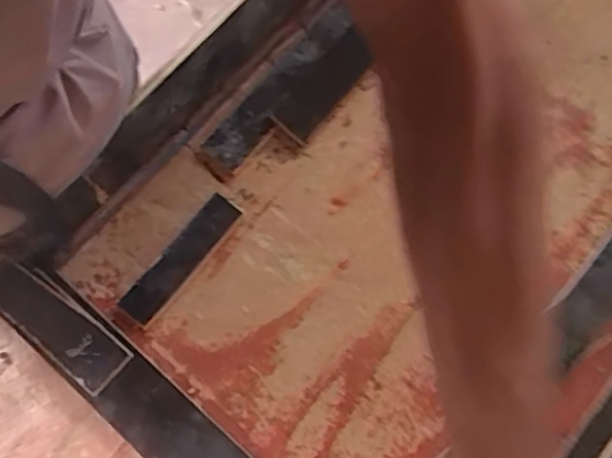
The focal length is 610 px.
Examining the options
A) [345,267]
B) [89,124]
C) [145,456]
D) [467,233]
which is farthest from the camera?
[345,267]

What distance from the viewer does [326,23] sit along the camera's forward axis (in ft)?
2.744

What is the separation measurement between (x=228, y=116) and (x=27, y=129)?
0.387 meters

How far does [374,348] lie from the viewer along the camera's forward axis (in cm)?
75.7

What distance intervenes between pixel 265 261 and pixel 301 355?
0.129m

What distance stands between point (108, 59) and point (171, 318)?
0.345m

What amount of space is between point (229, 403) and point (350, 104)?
0.428m

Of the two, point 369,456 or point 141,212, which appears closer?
point 369,456

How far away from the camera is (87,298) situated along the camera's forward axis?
2.518ft

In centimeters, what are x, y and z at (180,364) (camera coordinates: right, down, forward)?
(-15.3, 16.6, 74.7)

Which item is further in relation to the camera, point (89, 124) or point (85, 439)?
point (85, 439)

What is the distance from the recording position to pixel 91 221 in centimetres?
77.5

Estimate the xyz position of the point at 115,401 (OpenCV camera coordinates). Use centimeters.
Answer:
(-22.3, 20.3, 71.7)

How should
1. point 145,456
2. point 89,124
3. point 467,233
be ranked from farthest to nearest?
point 145,456 > point 89,124 > point 467,233

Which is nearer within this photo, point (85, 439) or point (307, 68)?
point (85, 439)

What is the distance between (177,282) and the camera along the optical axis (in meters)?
0.770

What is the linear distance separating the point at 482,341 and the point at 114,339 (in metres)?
0.576

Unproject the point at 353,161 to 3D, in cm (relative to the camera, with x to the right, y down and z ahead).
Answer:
(6.5, -9.3, 83.1)

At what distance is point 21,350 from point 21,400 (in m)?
0.061

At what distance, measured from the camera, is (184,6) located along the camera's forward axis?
1634 millimetres

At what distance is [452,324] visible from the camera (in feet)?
0.889

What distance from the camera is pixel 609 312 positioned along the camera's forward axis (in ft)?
2.430

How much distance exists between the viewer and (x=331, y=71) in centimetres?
84.8
